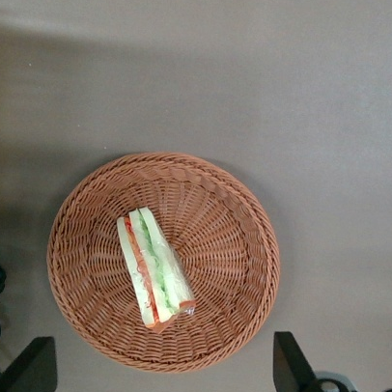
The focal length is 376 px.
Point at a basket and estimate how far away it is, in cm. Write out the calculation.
Location: (227, 214)
Endpoints: (47, 262), (279, 262)
Span in pixels = 279 - 47 = 232 px
Actual span ≈ 29.2 cm
Distance = focal length × actual span / span in pixels = 376 × 29.2 / 232 = 47.3 cm
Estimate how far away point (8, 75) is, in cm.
48.1
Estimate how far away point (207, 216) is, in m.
0.50
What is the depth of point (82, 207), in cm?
47.3
